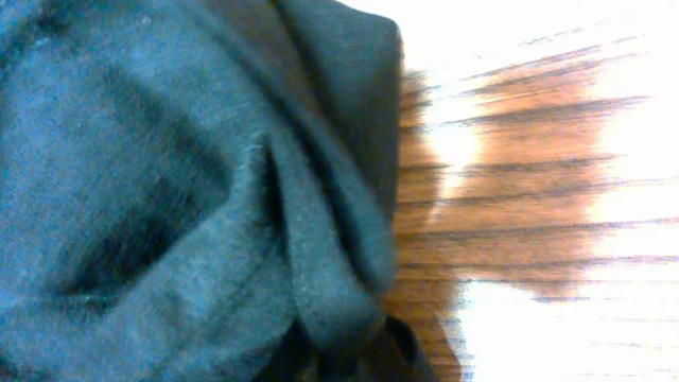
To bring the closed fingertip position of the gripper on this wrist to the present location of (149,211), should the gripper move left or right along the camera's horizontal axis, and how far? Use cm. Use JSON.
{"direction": "left", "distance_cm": 5.5}

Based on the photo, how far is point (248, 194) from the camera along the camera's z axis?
91 mm

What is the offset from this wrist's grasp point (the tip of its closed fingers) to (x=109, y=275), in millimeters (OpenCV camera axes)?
(-70, -8, 11)

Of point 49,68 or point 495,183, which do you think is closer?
point 495,183

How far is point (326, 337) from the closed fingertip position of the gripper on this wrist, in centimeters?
2.0

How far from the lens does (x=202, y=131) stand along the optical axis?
0.096 meters

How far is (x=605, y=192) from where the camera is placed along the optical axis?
0.080 metres

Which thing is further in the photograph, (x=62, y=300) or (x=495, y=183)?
(x=62, y=300)

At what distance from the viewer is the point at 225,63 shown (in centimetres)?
9.2

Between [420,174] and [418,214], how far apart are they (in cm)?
1.1

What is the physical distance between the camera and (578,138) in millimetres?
78

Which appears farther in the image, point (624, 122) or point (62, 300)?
point (62, 300)

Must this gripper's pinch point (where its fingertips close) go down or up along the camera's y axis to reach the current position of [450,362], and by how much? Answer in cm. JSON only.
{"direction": "down", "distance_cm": 1.8}

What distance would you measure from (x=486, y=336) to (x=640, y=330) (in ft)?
0.119

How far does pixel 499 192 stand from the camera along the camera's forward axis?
0.283 ft

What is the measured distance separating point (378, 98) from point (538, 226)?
52 mm

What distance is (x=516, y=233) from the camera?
88 mm

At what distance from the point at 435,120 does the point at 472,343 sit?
6.6 cm

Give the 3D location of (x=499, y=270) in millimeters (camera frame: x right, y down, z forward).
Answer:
(44, 22, 92)

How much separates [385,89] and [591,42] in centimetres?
4.5

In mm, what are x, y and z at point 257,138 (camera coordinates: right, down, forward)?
(-21, -13, 91)

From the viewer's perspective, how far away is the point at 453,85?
82 mm

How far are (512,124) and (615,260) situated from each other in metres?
0.042

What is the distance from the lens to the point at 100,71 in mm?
102

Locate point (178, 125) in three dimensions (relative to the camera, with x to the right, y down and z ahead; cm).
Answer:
(-4.5, -1.8, 9.7)
